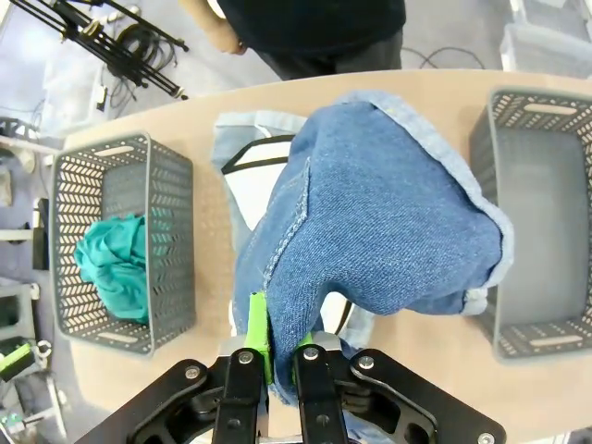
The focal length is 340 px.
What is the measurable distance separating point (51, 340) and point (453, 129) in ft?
7.807

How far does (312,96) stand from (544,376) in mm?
566

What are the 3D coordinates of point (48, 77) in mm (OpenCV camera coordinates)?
(-1702, -1053, 1687)

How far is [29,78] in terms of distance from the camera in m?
1.898

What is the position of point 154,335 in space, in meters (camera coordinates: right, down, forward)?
(-0.182, 0.135, 0.394)

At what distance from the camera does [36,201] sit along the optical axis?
1.727 m

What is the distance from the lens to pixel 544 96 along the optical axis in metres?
0.293

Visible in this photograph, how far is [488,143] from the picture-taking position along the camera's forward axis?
319mm

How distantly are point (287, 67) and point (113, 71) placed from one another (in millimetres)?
1519

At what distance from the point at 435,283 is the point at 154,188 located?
379mm

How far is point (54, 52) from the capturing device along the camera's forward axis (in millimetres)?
1688

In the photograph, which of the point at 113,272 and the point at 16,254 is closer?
the point at 113,272

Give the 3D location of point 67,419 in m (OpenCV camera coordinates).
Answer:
(-1.589, 1.317, 1.684)

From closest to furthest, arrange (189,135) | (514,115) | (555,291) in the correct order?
(514,115) → (555,291) → (189,135)

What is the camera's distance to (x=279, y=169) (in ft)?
1.441

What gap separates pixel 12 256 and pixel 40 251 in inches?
20.41

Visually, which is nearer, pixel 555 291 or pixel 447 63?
pixel 555 291

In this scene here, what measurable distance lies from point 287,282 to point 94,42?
135.4 centimetres

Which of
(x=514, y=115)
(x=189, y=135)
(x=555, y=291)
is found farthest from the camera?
(x=189, y=135)

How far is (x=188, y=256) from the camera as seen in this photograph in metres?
0.502

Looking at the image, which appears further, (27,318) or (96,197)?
(27,318)

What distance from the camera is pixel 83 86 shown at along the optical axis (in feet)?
5.332

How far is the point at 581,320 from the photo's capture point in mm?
352
